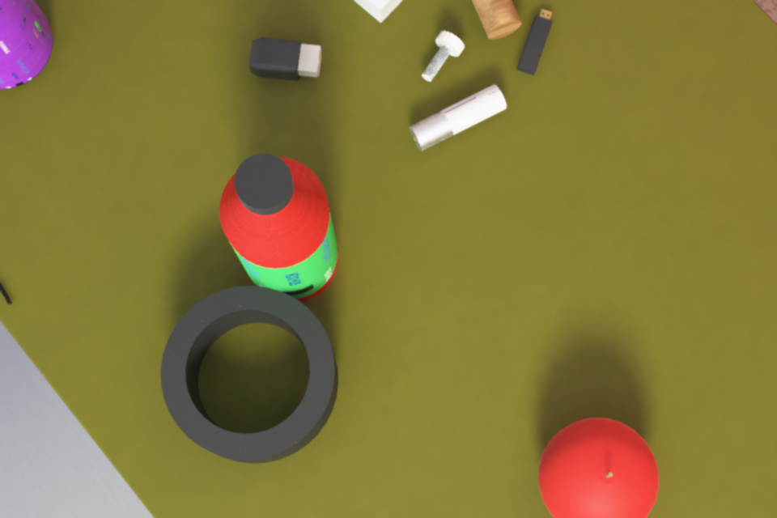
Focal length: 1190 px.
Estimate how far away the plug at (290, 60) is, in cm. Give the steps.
Actual span ≈ 4.7 cm
Opposite edges: (250, 56), (319, 63)
Span in pixels = √((319 - 250)² + (63 - 56)²) = 69 px
Depth = focal length × actual span / span in pixels = 1190 × 4.7 / 69 = 81.1 cm
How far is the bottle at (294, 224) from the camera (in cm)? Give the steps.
Actual span ≈ 5.8 cm
Opposite edges: (229, 239), (330, 216)
Span in pixels = √((330 - 229)² + (239 - 216)²) = 104 px
Depth = focal length × actual span / span in pixels = 1190 × 5.8 / 104 = 66.4 cm
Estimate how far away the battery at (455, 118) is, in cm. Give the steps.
Actual span ≈ 6.7 cm
Opposite edges: (413, 140), (502, 95)
Span in pixels = √((502 - 413)² + (140 - 95)²) = 100 px
Depth = focal length × actual span / span in pixels = 1190 × 6.7 / 100 = 79.7 cm
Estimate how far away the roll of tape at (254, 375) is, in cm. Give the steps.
Actual span ≈ 11.0 cm
Opposite edges: (170, 333), (330, 413)
Span in pixels = √((330 - 170)² + (413 - 333)²) = 179 px
Depth = focal length × actual span / span in pixels = 1190 × 11.0 / 179 = 73.1 cm
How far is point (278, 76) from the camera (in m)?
0.812
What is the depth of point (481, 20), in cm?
81.4
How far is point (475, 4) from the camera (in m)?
0.815
